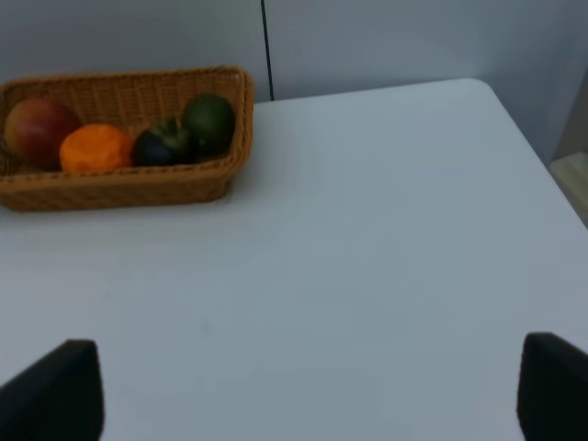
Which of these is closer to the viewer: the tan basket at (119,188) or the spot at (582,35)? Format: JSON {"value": "tan basket at (119,188)"}
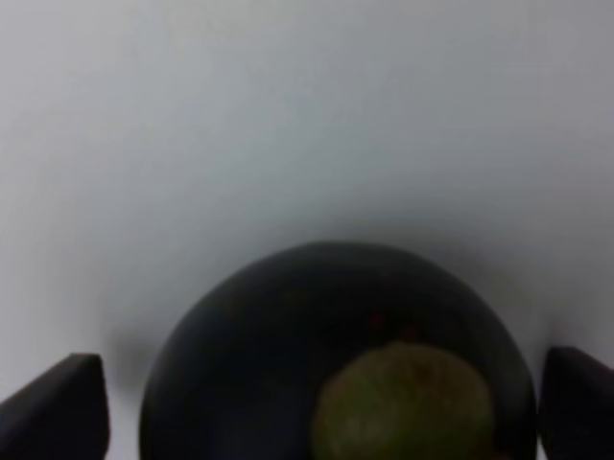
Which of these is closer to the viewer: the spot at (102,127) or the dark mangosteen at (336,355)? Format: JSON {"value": "dark mangosteen at (336,355)"}
